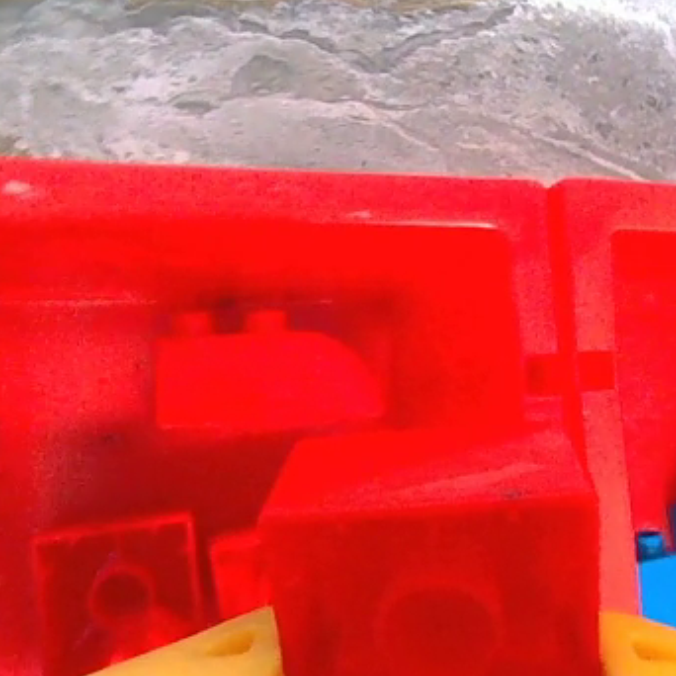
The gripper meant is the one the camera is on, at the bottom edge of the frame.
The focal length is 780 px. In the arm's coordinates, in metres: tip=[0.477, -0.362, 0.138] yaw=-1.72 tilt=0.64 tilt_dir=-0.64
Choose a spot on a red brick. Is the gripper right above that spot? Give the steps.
Red brick: at (435, 599)
Going straight down, the gripper lands at: (445, 654)
Gap right in the picture ≈ -0.007 m
Gap up in the picture ≈ 0.010 m
Picture right, in the arm's axes = (cos(yaw), sin(yaw)) = (cos(-1.72), sin(-1.72)) = (-0.149, -0.989)
Picture up, in the arm's axes = (-sin(yaw), cos(yaw)) = (0.989, -0.149)
Move = gap right · picture right + gap up · picture up = -0.007 · (-0.149, -0.989) + 0.010 · (0.989, -0.149) = (0.011, 0.005) m
Goal = tip + move = (0.477, -0.362) + (0.011, 0.005) = (0.488, -0.357) m
Distance to move = √(0.011² + 0.005²) = 0.012 m
Lined up (within 0.02 m)? 0.012 < 0.02, so yes
